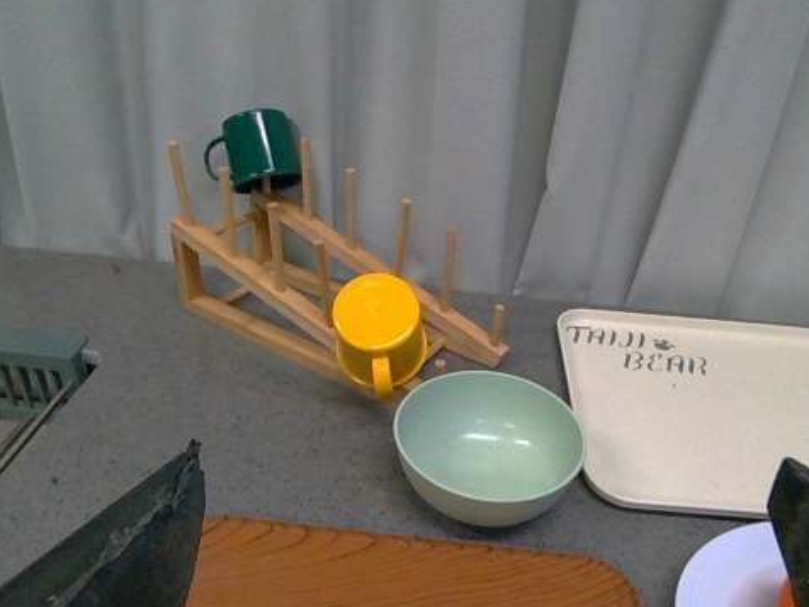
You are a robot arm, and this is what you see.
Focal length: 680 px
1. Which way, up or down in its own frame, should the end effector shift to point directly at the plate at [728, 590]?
In gripper coordinates, the vertical direction toward the plate at [728, 590] is down.
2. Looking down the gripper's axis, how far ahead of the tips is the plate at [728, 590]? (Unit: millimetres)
Around 209 mm forward.
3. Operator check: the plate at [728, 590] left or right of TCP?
Looks like right.
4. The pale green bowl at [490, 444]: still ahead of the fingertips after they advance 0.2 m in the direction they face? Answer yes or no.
Yes
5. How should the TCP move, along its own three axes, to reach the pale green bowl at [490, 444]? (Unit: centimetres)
You'd move 4.7 cm to the right, 26.4 cm down and 35.0 cm forward.
